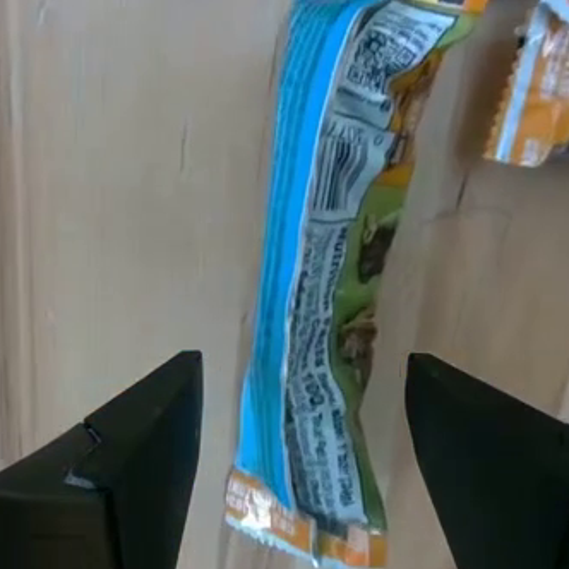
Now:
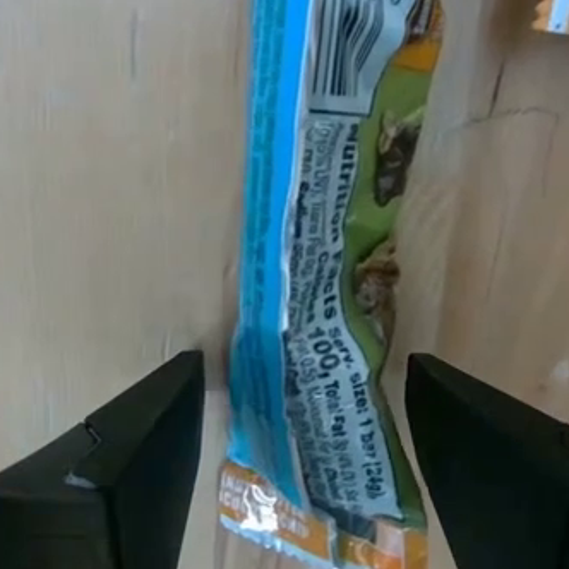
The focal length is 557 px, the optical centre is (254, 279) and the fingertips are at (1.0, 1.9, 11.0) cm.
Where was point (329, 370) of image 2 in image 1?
[316, 405]
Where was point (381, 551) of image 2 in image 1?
[351, 547]
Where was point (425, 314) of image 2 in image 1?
[399, 361]
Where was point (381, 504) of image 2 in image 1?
[351, 511]
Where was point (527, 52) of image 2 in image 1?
[483, 169]
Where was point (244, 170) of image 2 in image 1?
[262, 248]
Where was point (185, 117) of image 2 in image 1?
[220, 203]
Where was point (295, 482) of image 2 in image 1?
[286, 490]
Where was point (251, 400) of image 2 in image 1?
[256, 423]
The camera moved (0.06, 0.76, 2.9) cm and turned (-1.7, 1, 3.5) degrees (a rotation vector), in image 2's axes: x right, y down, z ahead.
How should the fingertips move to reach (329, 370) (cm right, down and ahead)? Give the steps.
In image 1: (316, 405)
Lens distortion: small
Corrected for the turn = (316, 405) rotated by (1.7, -1, -3.5) degrees = (313, 384)
Disparity in x = 313 - 329 = -16 px
Pixels from centre = 313 - 254 = 59 px
Depth = (focal length * move right - pixels from centre * move ahead) / disparity = (557 * 0.06 - 59 * 2.9) / (-16) = (33.42 - 171.1) / (-16) = -137.68 / (-16) = 8.6 cm
Right of the camera = (x - centre x) * depth / focal length = (329 - 254) * 8.6 / 557 = 1.2 cm
Down from the camera = (y - centre y) * depth / focal length = (370 - 279) * 8.6 / 557 = 1.4 cm
From the fingertips = (right, down, depth) - fingertips = (1.2, 1.4, 8.6) - (1.0, 1.9, 11.0) = (0.2, -0.5, -2.4) cm
Would closing now pinch that exact spot? maybe
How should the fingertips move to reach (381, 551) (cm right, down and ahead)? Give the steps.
In image 1: (351, 547)
Lens distortion: small
Corrected for the turn = (351, 547) rotated by (1.7, -1, -3.5) degrees = (355, 520)
Disparity in y = 520 - 551 = -31 px
Pixels from centre = 520 - 279 = 241 px
Depth = (focal length * move down - pixels from centre * move ahead) / disparity = (557 * 0.76 - 241 * 2.9) / (-31) = (423.32 - 698.9) / (-31) = -275.58 / (-31) = 8.9 cm
Right of the camera = (x - centre x) * depth / focal length = (381 - 254) * 8.9 / 557 = 2.0 cm
Down from the camera = (y - centre y) * depth / focal length = (551 - 279) * 8.9 / 557 = 4.3 cm
From the fingertips = (right, down, depth) - fingertips = (2.0, 4.3, 8.9) - (1.0, 1.9, 11.0) = (1.0, 2.4, -2.1) cm
Would closing now pinch that exact spot? maybe
